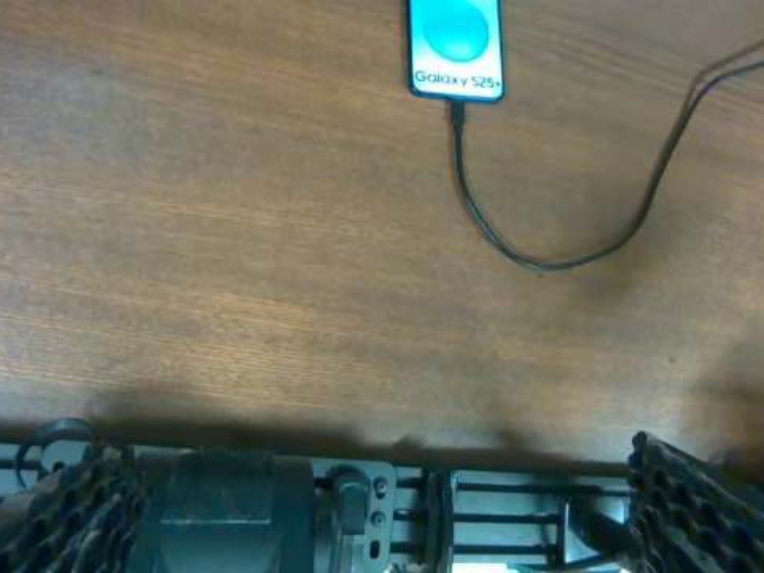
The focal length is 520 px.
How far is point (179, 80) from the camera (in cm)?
34.7
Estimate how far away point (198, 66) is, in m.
0.351
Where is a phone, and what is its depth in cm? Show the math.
Position in the image: (456, 29)
Edges: (409, 50), (502, 50)
Size in the image = 502 - 409 = 93 px
Real size ≈ 7.4 cm
Distance = focal length × real size / size in the image = 520 × 7.4 / 93 = 41.4 cm
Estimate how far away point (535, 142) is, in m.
0.412
